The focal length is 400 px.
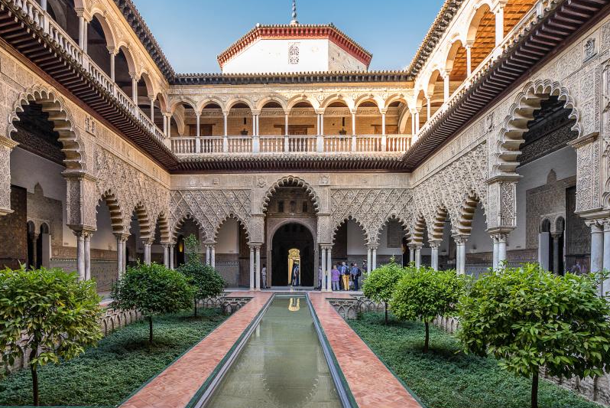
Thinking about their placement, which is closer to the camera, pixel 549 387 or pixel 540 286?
pixel 540 286

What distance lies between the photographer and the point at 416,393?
4.62 metres

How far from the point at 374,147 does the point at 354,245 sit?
4.59m

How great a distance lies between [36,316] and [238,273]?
45.6ft

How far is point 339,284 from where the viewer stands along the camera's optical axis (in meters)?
17.0

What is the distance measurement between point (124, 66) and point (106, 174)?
5.48 meters

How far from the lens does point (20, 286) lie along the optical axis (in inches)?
169

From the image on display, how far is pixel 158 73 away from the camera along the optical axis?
47.5ft

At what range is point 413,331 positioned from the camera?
8.95 meters

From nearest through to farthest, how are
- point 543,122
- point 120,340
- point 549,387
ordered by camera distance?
1. point 549,387
2. point 120,340
3. point 543,122

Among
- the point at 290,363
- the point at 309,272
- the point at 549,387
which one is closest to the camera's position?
the point at 549,387

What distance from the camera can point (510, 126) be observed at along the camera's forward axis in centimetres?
837

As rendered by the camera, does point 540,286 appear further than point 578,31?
No

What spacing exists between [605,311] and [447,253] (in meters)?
14.4

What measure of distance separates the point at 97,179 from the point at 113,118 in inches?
65.8

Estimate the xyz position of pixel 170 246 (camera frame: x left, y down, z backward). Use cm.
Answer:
(526, 165, -1563)

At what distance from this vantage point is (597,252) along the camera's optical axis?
233 inches

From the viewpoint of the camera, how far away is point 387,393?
443cm

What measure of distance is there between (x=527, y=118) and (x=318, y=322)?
19.8 ft

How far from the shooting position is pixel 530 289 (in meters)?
4.01

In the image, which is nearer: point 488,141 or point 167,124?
point 488,141

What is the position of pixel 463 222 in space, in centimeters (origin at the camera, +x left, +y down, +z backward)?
(-423, 50, -1085)

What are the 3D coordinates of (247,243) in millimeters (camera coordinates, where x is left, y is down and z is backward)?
(2467, 1706, -17150)
